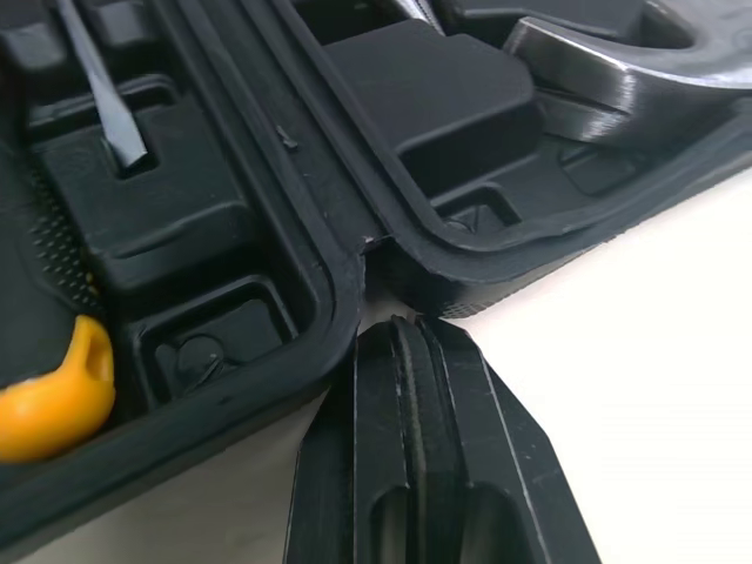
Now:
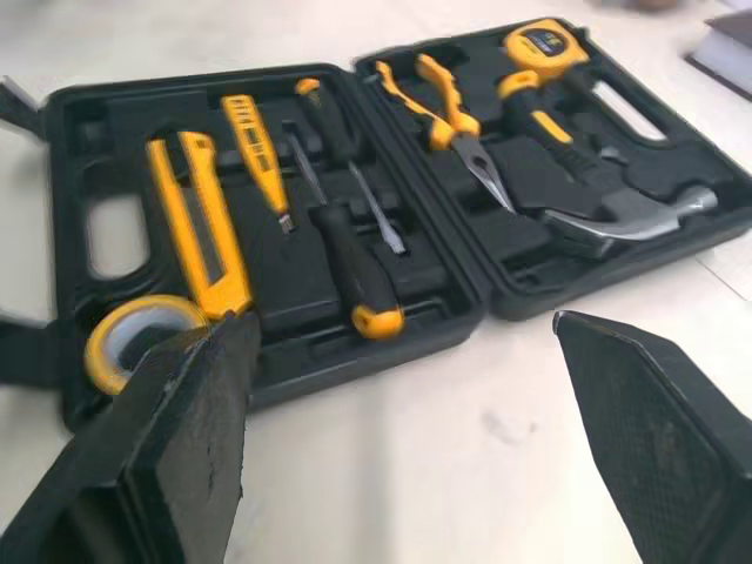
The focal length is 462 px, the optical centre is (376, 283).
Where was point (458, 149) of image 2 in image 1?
out of view
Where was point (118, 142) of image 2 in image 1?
out of view
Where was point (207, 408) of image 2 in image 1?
on the gripper
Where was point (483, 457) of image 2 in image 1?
out of view
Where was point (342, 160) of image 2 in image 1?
out of view
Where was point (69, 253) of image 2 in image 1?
out of view
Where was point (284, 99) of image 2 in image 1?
out of view
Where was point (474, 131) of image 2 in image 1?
out of view
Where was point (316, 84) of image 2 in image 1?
out of view
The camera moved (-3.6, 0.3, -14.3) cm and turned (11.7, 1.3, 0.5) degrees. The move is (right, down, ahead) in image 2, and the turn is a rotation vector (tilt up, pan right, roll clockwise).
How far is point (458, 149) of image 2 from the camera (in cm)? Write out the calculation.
In image 1: out of view, so can't triangulate
Depth by eye ≈ 29.3 cm
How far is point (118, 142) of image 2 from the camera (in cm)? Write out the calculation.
In image 1: out of view, so can't triangulate
Depth by eye ≈ 27.0 cm
